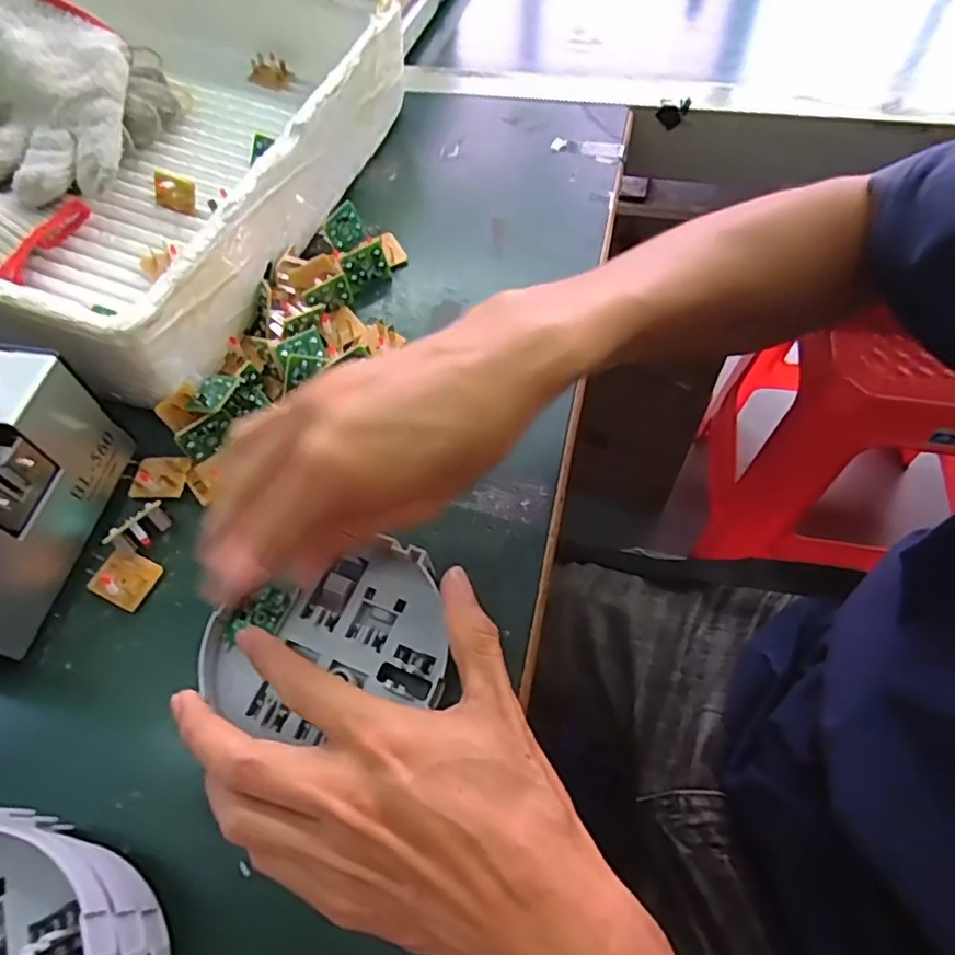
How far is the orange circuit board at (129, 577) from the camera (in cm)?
30.9
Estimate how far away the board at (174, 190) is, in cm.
41.3
